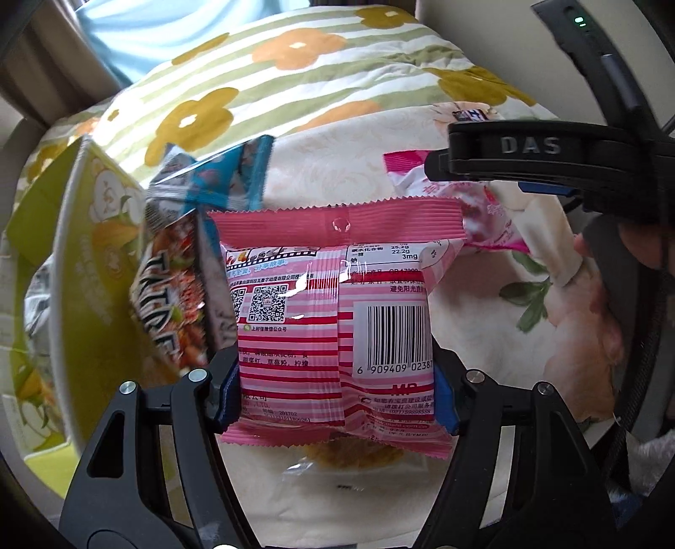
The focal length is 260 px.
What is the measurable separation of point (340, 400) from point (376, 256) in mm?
52

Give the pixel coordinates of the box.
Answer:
[84, 254]

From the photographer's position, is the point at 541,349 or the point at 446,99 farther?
the point at 446,99

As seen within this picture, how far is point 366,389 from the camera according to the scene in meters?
0.078

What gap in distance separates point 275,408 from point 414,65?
771 mm

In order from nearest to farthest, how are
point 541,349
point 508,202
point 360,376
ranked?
point 360,376, point 541,349, point 508,202

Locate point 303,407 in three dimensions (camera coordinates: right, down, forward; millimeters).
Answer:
(-11, 50, 78)

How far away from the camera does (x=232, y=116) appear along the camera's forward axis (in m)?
0.517

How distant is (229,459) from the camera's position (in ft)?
0.512

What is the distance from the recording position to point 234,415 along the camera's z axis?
0.234 ft

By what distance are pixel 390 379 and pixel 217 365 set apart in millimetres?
60

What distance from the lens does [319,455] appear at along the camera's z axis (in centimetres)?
15.1

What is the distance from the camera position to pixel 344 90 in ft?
1.671

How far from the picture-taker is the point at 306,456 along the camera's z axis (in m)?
0.154

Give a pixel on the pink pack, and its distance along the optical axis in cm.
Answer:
(333, 321), 8.1 cm

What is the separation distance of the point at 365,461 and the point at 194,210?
8.46 inches

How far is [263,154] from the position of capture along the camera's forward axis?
18.9 cm

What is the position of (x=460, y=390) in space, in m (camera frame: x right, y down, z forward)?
(0.040, 0.042, 0.069)

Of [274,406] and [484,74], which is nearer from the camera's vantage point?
[274,406]
